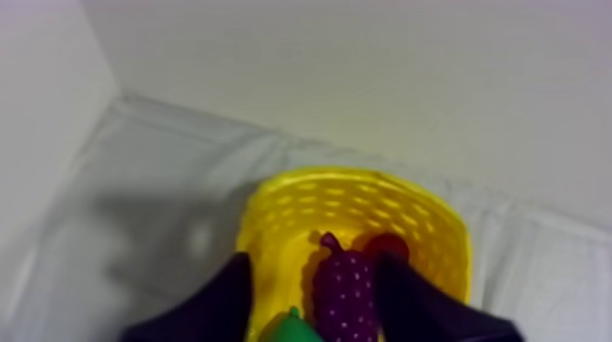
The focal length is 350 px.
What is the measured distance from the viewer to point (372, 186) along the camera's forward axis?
1.036 ft

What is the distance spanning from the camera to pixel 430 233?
1.066 feet

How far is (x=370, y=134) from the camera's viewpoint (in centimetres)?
40.7

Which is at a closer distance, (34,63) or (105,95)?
(34,63)

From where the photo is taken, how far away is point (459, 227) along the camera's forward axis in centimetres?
29.2

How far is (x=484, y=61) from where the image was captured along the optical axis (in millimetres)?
279

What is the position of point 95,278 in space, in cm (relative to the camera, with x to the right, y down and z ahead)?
(-24.4, 12.2, 34.4)

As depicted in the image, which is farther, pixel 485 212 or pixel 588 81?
pixel 485 212

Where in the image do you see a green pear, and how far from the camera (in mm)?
(290, 326), 307 mm

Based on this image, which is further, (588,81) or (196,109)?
(196,109)

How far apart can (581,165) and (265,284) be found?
0.401m

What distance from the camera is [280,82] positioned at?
0.376m

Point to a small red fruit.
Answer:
(390,246)

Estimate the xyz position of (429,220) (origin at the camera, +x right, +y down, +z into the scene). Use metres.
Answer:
(0.118, 0.044, 0.320)

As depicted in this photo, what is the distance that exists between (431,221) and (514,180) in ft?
0.573

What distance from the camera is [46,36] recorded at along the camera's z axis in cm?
28.6

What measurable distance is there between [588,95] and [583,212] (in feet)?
0.790

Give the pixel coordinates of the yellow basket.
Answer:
(273, 218)

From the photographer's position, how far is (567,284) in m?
0.384

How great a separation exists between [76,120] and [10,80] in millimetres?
136
